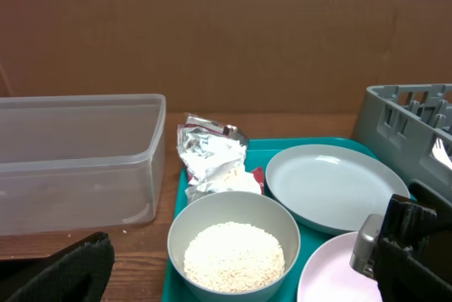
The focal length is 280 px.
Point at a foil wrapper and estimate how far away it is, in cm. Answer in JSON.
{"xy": [212, 143], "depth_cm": 38.8}
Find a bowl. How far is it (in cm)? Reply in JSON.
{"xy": [237, 207], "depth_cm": 30.3}
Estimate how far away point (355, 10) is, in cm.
53.5
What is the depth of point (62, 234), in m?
0.304
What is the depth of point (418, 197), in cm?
36.3
